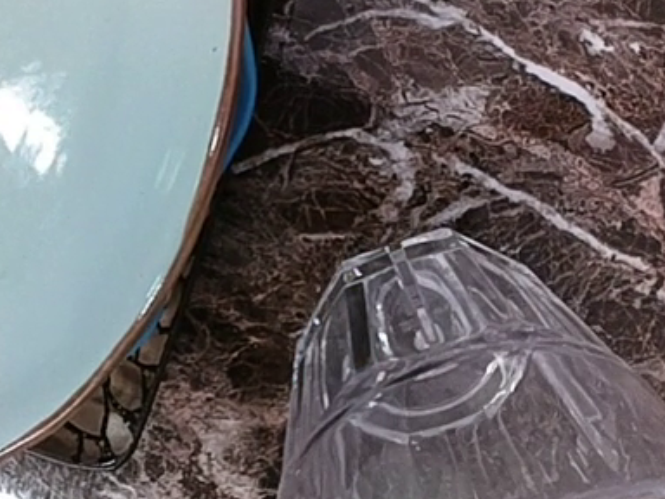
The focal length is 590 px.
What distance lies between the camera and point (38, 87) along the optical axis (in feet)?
0.365

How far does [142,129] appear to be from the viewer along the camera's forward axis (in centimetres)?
10.6

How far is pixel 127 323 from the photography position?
0.347 ft

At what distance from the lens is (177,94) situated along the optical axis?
0.344 feet

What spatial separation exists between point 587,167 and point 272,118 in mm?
104

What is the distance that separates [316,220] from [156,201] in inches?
3.15

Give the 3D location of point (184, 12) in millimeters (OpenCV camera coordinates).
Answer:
(-27, -45, 104)

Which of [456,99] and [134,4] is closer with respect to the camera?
[134,4]

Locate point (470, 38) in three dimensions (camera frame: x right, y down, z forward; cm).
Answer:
(4.5, -6.8, 18.1)

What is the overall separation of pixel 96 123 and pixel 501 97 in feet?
0.417

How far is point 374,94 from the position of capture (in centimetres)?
18.0

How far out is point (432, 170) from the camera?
0.182 meters

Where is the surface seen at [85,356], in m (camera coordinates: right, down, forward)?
(-0.048, 0.020, 0.106)

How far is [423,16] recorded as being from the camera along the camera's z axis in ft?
0.591

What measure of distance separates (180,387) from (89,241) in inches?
3.34

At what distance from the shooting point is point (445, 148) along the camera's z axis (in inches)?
7.17

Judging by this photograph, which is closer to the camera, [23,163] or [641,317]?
[23,163]

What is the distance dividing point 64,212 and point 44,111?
2.2cm

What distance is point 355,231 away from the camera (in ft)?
0.594

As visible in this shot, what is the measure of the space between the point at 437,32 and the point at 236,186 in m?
0.081

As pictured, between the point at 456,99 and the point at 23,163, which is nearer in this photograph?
the point at 23,163
